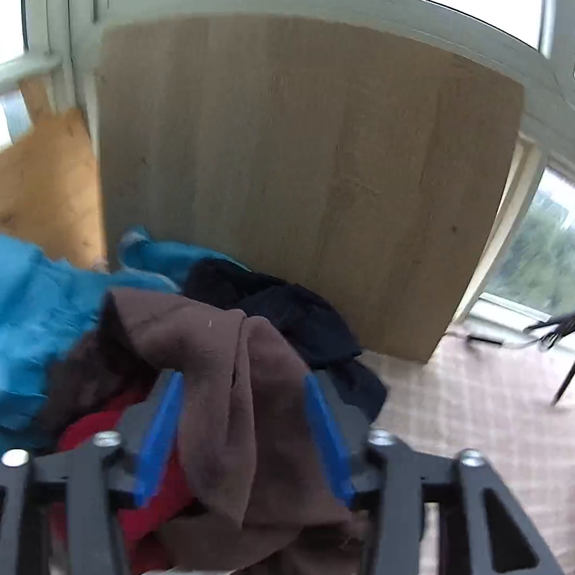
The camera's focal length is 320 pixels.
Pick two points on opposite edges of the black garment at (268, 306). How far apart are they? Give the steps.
True size ≈ 26.4 cm
Endpoints: (200, 261), (381, 382)
Size in pixels = √((381 - 200)² + (382 - 261)²) = 218 px
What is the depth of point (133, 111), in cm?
36.7
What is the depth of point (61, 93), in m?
0.396
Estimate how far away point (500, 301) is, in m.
0.472
